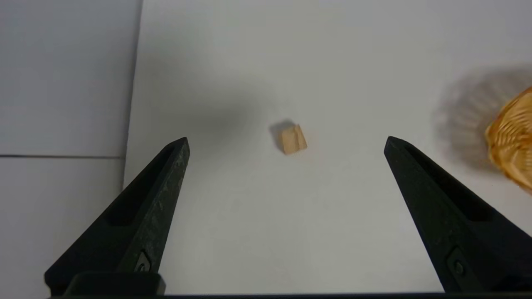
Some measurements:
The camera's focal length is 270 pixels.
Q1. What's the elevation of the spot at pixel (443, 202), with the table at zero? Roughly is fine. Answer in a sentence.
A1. Its height is 22 cm.

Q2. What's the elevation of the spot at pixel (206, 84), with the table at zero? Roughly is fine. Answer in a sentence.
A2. It's 0 cm up.

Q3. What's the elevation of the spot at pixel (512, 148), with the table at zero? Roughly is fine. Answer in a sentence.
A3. Its height is 3 cm.

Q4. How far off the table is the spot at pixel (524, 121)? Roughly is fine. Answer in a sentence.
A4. Its height is 3 cm.

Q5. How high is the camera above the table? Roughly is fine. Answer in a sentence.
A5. It's 31 cm up.

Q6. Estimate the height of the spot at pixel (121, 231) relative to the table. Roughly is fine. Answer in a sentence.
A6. It's 25 cm up.

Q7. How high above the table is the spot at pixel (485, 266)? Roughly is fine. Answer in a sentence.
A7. Its height is 24 cm.

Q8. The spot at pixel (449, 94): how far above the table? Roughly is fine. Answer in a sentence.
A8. Its height is 0 cm.

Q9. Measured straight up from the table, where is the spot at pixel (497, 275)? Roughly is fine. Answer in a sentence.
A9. Its height is 24 cm.

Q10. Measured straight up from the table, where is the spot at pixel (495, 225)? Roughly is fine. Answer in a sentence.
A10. Its height is 23 cm.

